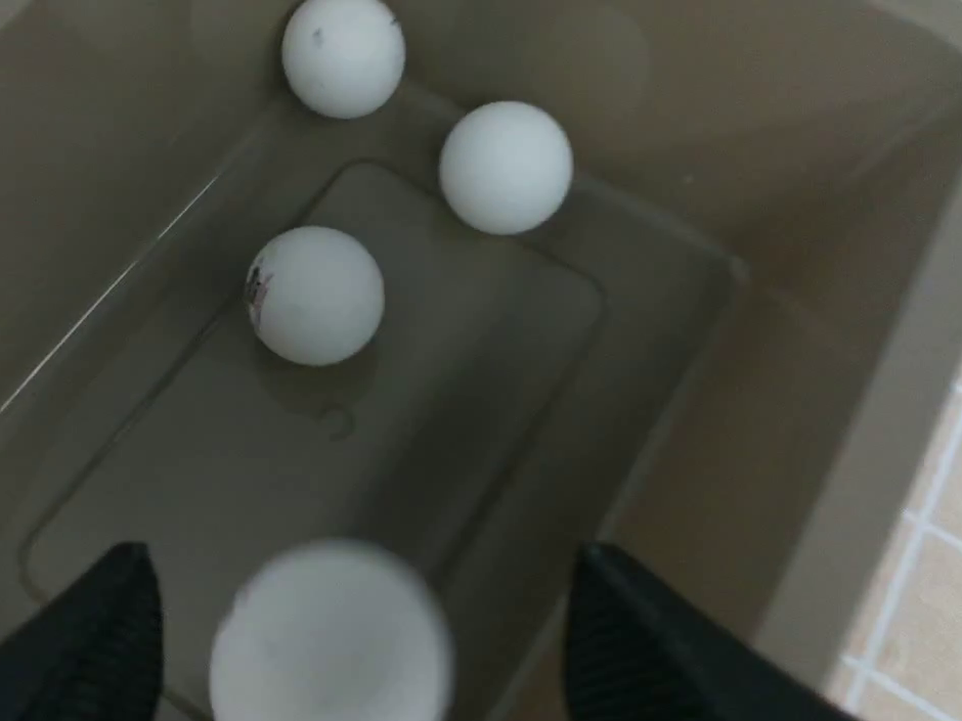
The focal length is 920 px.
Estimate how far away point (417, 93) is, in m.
0.329
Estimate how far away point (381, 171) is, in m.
0.317
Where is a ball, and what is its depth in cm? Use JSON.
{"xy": [504, 162], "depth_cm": 27.7}
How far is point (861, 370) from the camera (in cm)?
19.8
